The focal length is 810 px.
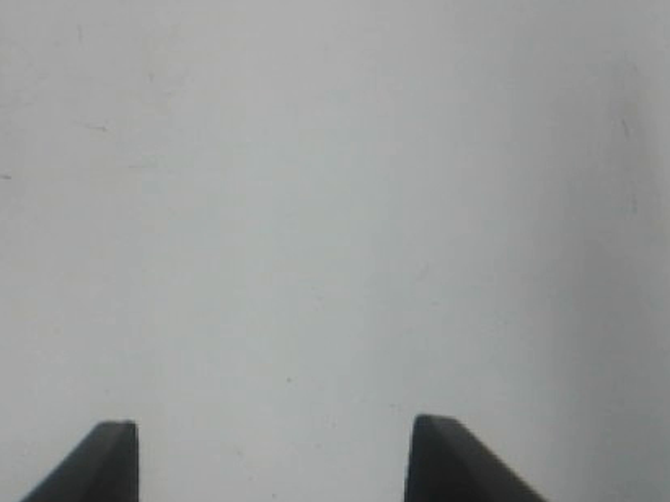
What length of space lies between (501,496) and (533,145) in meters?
0.284

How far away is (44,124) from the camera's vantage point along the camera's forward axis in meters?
0.339

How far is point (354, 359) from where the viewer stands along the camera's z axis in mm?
344

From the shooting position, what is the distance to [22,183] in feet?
1.102

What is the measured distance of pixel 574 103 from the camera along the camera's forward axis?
36.4 centimetres

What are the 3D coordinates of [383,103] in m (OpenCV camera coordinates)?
(0.021, -0.063, 0.354)

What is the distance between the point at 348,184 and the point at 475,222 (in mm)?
57

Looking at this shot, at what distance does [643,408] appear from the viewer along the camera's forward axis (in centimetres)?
35.6

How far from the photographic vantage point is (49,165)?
13.29 inches

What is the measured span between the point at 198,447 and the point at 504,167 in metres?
0.176

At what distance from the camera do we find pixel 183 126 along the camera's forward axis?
345 mm

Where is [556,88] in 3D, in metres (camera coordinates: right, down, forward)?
(0.095, -0.070, 0.363)

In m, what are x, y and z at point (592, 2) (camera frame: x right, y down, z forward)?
(0.111, -0.107, 0.368)

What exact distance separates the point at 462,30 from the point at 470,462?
0.288m

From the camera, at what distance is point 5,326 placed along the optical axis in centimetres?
33.0

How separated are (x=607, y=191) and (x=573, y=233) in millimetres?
24

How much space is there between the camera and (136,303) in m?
0.337

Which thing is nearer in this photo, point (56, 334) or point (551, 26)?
point (56, 334)

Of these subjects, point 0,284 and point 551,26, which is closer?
point 0,284

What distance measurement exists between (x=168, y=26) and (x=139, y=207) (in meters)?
0.079
